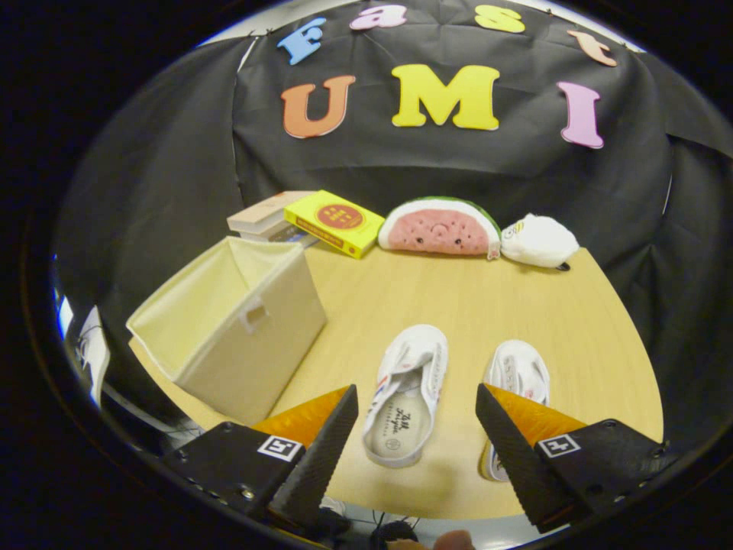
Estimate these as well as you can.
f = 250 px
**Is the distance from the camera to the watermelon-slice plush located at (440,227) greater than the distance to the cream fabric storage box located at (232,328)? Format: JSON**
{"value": true}

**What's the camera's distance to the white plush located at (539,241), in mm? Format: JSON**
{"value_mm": 445}

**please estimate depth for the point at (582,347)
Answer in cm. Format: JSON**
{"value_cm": 27.0}

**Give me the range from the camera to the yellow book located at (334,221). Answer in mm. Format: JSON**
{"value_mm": 637}

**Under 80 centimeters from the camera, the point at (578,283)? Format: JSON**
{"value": true}

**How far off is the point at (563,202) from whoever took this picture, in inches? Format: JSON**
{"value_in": 23.6}

